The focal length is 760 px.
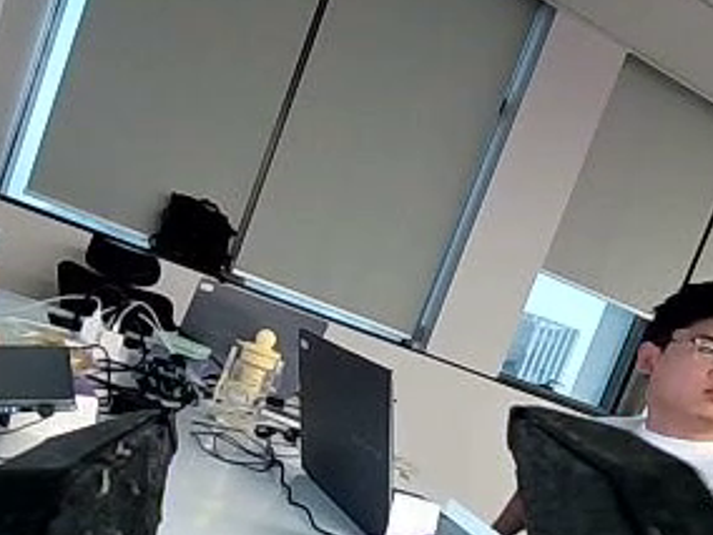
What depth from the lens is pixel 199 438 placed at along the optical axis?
1.115 metres

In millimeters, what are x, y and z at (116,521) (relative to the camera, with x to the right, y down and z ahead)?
(-26, 27, 77)

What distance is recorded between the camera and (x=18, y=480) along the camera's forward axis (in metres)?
0.070

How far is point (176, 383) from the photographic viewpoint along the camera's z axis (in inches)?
51.54

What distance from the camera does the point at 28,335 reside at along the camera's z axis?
46.44 inches

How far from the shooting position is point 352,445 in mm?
961

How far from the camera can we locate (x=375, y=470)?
0.894 meters

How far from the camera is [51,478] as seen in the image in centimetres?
7.0

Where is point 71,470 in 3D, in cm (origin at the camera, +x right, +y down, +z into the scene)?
(-2.8, 2.0, 7.1)

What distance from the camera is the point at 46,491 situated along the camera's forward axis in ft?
0.223

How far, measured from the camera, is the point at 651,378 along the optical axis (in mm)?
1208

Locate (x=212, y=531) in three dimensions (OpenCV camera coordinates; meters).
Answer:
(-0.150, 0.273, 0.754)
